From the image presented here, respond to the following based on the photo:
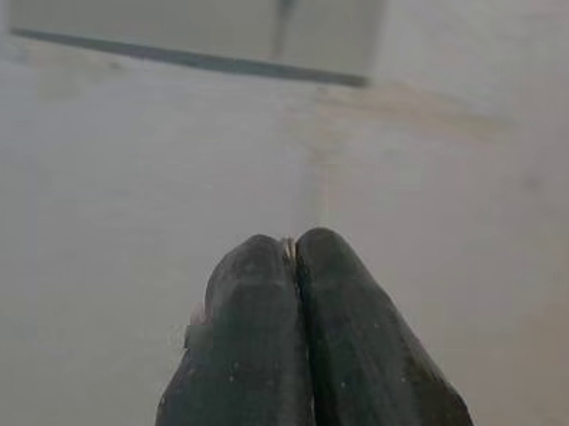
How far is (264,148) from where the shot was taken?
531 mm

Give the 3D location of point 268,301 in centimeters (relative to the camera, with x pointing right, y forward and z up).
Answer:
(-0.2, 7.2, -1.1)

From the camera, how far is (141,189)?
0.55m

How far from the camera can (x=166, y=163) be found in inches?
21.24

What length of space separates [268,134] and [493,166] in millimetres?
202

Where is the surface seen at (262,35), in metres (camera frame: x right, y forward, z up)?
(-0.019, 0.493, 0.150)

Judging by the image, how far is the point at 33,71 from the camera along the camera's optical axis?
1.678ft

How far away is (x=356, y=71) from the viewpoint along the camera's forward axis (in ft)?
1.65

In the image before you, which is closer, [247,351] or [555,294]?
[247,351]

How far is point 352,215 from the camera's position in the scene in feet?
1.81

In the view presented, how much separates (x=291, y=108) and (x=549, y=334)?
0.34 metres

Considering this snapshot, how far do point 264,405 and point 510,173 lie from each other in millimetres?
522

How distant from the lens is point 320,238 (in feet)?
0.29

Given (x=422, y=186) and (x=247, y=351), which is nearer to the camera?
(x=247, y=351)

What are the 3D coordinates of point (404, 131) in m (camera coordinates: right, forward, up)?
(0.104, 0.523, 0.072)

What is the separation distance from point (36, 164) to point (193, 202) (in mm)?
156

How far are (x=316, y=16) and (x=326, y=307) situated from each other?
1.477ft

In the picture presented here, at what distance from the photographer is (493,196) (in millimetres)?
543

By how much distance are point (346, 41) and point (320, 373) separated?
1.510 feet

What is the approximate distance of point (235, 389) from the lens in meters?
0.06
